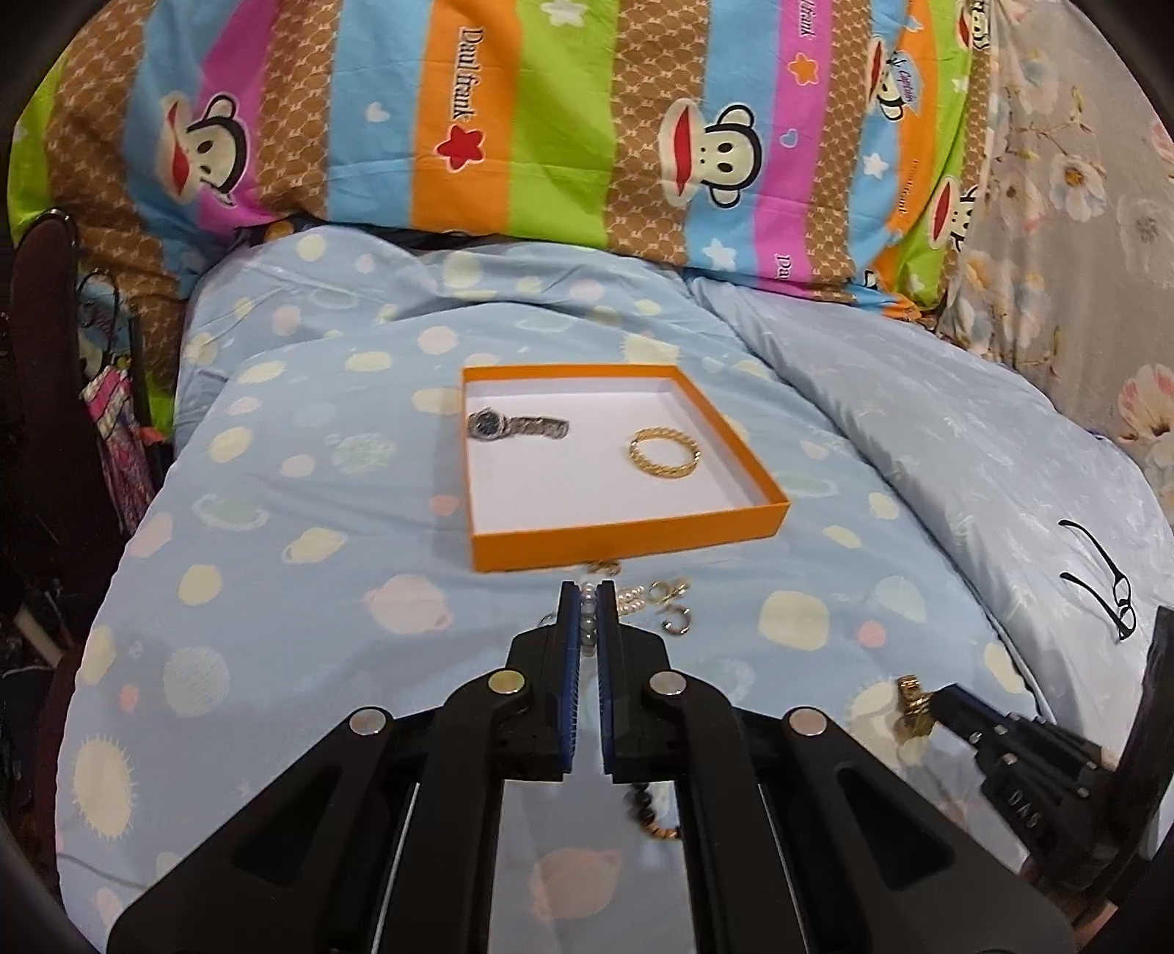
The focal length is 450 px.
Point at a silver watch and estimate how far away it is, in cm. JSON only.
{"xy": [516, 425], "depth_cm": 35.8}
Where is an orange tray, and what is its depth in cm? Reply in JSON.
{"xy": [624, 540], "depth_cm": 25.9}
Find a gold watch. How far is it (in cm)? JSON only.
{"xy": [913, 704], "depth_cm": 19.5}
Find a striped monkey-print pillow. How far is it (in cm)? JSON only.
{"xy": [587, 125], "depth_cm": 48.8}
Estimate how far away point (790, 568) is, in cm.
27.8
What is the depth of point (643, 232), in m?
0.625
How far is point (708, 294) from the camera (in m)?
0.661
